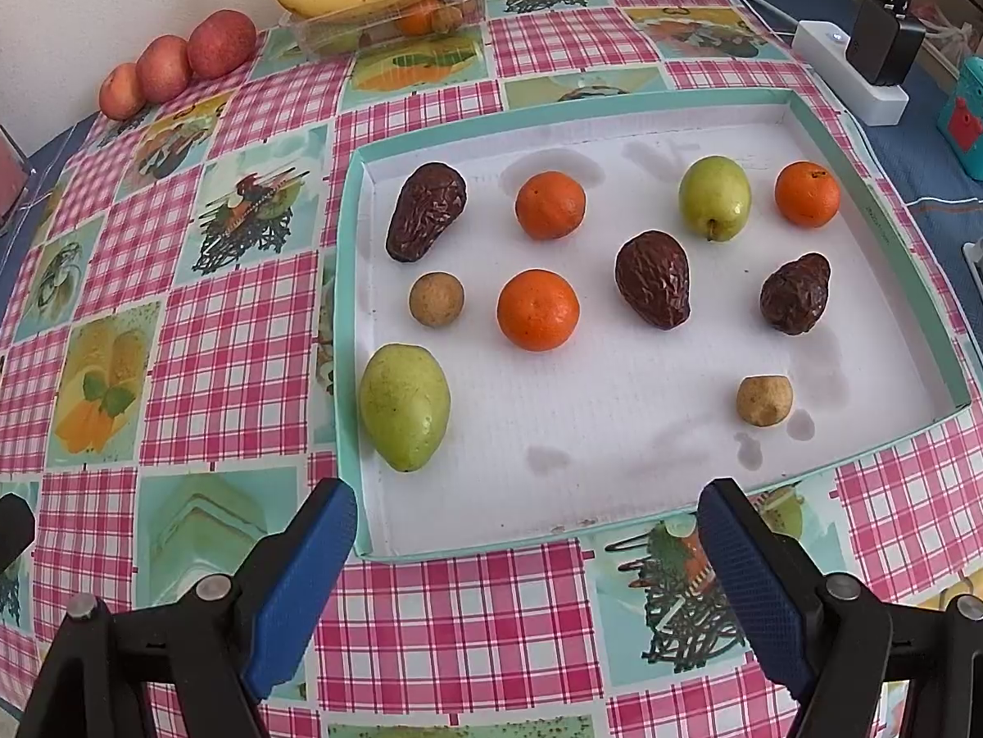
If I'm setting the white tray near 614,425 down, will it need more room than the small brown round fruit near 437,295?
a. no
b. yes
b
From one position equally far from both, which of the small brown round fruit near 437,295 or the white tray near 614,425 would still fit entirely in the frame at a tighter zoom?
a. the small brown round fruit
b. the white tray
a
